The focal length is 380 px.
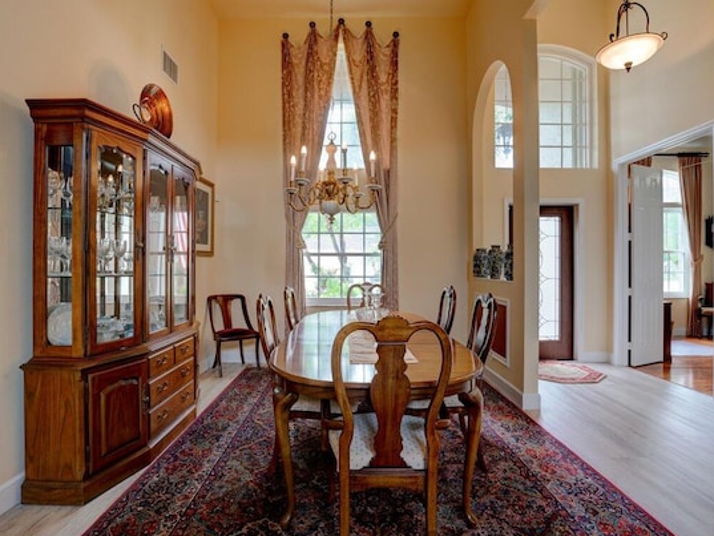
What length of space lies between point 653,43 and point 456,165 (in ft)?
6.90

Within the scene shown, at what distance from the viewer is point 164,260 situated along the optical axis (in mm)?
2669

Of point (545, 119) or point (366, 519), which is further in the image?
point (545, 119)

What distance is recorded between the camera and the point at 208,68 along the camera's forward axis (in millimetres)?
4444

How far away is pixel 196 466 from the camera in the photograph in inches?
89.9

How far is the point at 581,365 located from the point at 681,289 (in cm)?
397

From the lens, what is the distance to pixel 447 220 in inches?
187

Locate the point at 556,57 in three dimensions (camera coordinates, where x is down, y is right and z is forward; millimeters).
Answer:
(-2646, 2503, 4819)

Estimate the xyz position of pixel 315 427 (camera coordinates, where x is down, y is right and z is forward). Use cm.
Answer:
(118, -31, 283)

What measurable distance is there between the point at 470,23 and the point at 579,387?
4.27 metres

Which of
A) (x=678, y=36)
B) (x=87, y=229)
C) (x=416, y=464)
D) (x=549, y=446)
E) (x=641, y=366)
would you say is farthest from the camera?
(x=641, y=366)

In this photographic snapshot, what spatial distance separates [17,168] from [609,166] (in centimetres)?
564

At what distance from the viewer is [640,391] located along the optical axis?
3.76 meters

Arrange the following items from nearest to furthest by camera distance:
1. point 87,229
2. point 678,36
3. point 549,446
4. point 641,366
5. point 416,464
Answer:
point 416,464 < point 87,229 < point 549,446 < point 678,36 < point 641,366

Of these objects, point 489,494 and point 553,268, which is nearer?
point 489,494

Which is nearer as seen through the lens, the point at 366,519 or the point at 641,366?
the point at 366,519

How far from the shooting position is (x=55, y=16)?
215 cm

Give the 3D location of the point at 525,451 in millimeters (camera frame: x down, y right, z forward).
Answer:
(1181, 1086, 2505)

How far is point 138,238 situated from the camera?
2337 mm

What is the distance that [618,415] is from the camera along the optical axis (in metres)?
3.16

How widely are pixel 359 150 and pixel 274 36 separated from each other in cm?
177

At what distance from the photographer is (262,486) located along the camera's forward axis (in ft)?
6.84

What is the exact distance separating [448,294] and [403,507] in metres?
1.68
